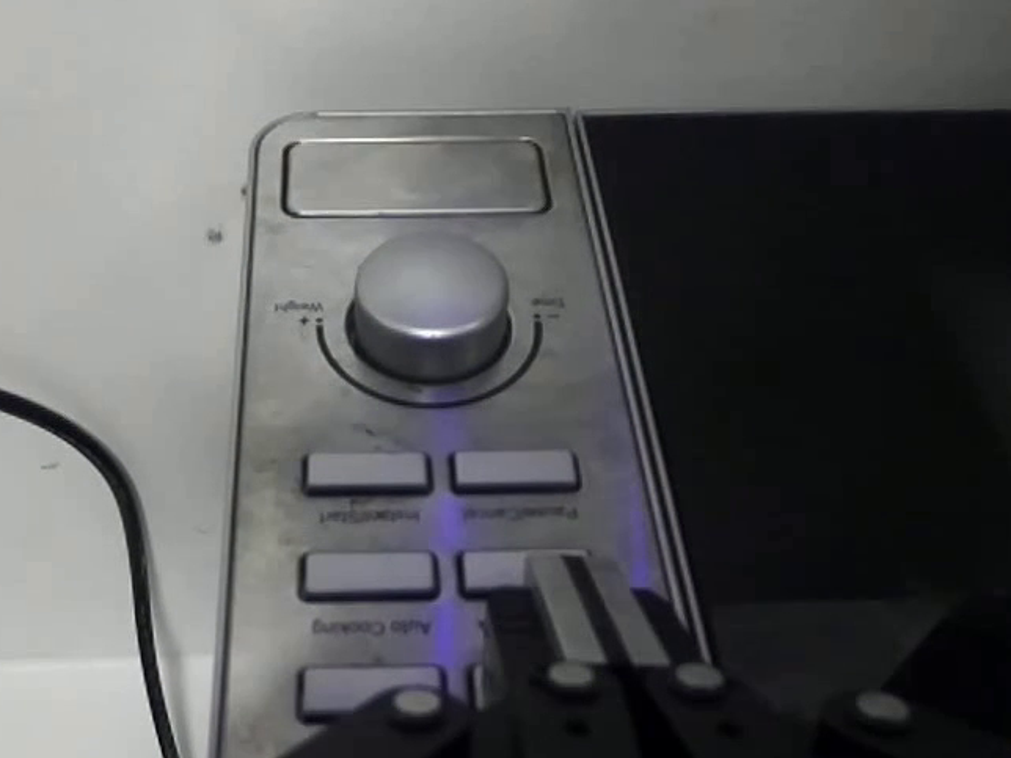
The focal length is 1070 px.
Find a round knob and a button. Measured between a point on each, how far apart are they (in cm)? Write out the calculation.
Round knob: pixel (430, 320), depth: about 20.4 cm
Button: pixel (374, 575), depth: about 18.1 cm
Gap in the image plane: about 4.8 cm
Depth gap = 20.4 - 18.1 = 2.3 cm
Distance = sqrt(gap in the image plane^2 + depth gap^2) = sqrt(4.8^2 + 2.3^2) = 5.3 cm
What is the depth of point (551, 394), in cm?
20.6
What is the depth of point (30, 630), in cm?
48.5
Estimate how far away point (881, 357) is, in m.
0.215
